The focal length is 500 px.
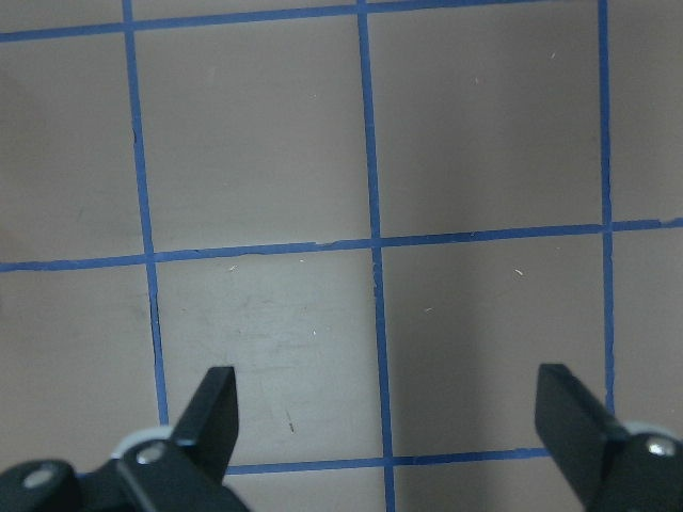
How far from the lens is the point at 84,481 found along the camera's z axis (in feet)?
0.33

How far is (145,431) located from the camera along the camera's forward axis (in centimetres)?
54.5

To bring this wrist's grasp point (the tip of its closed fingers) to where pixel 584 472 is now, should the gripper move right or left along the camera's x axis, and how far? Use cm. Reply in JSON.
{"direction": "right", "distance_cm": 4.2}

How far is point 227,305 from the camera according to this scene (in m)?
0.53

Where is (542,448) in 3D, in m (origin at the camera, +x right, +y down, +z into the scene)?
(0.208, 0.210, 0.540)

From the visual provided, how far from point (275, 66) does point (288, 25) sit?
0.143ft

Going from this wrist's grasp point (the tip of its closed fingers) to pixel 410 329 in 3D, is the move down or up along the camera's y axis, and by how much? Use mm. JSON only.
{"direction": "down", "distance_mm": 41}

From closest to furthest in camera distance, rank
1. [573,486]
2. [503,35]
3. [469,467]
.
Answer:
[573,486] < [503,35] < [469,467]

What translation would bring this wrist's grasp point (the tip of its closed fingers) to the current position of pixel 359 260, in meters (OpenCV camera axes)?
(-0.002, -0.032, 0.367)

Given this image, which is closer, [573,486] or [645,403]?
[573,486]

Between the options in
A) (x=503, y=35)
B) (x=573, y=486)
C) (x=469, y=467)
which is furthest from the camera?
(x=469, y=467)

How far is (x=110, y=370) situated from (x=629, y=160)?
23.30 inches

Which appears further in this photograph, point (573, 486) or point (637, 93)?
point (637, 93)

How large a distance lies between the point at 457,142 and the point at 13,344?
0.52m

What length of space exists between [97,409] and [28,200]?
0.777 ft

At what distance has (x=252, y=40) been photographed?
511 millimetres

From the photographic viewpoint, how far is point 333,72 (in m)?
0.51

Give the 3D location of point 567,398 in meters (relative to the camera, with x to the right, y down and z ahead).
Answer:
(0.053, 0.036, 0.123)

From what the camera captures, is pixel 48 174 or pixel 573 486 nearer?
pixel 573 486

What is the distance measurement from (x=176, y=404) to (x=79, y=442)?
0.386ft

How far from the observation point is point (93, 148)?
1.712 feet

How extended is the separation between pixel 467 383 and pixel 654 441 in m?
0.45

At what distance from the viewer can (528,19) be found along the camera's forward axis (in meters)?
0.51

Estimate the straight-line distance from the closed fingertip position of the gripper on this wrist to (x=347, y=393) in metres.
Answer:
0.40

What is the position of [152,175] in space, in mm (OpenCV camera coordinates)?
(-208, -83, 523)

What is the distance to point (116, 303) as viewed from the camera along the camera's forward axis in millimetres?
535

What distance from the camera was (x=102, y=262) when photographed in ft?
1.74
